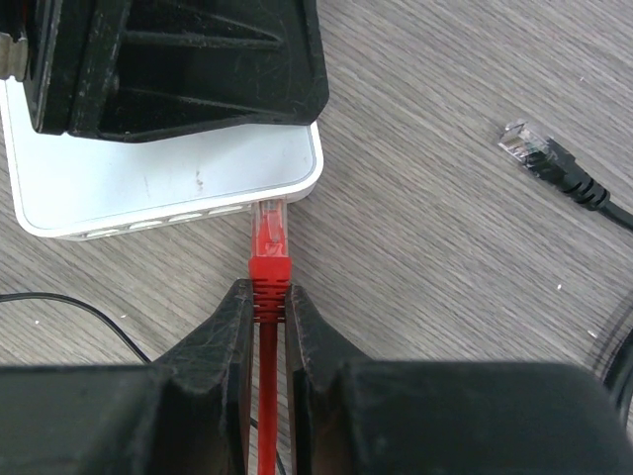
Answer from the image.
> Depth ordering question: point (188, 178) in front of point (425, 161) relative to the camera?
yep
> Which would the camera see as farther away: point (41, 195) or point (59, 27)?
point (41, 195)
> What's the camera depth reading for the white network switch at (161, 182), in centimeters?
13.8 centimeters
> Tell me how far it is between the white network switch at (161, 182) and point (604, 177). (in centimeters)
16.8 centimeters
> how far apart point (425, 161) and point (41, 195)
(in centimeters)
13.8 centimeters
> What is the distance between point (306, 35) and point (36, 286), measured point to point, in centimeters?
13.1 centimeters
